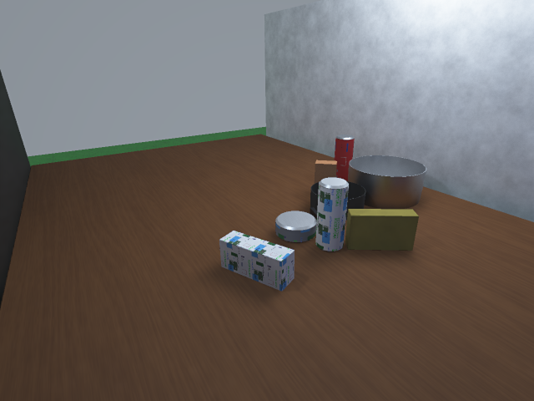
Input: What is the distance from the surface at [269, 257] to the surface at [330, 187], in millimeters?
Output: About 166 mm.
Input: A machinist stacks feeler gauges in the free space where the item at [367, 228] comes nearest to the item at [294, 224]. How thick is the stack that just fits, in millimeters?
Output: About 60 mm.
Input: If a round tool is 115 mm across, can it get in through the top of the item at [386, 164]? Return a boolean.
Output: True
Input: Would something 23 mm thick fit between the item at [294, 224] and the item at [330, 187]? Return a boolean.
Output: False
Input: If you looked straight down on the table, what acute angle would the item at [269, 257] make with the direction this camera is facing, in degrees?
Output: About 56 deg.
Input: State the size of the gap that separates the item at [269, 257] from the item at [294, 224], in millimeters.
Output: About 95 mm.
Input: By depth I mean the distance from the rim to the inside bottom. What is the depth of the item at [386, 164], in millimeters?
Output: About 78 mm.
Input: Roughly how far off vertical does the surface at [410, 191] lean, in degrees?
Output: About 2 deg.
